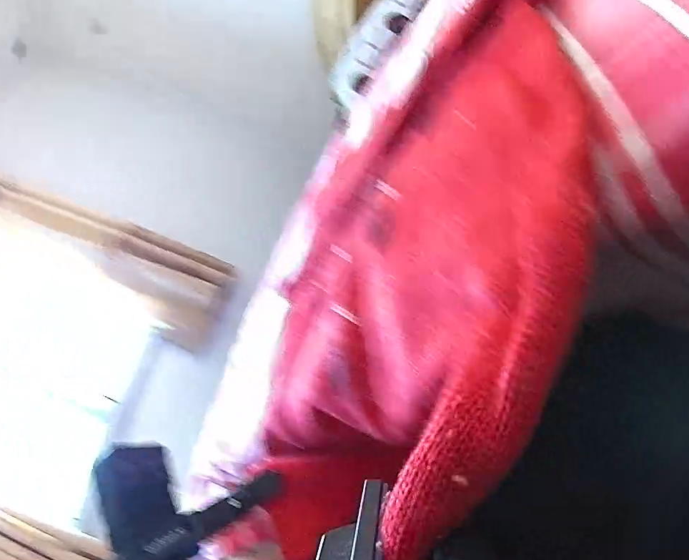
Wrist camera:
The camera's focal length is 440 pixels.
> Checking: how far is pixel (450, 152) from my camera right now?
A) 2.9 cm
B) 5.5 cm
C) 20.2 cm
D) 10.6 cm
C)
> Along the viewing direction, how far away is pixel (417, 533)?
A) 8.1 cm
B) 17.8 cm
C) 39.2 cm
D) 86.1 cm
A)
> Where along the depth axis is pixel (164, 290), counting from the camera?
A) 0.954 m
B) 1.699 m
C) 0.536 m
B)
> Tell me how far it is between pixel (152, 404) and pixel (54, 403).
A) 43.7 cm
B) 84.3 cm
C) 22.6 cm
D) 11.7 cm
A)
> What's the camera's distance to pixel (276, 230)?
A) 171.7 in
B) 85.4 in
B)
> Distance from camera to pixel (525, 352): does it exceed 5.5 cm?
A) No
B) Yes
B)
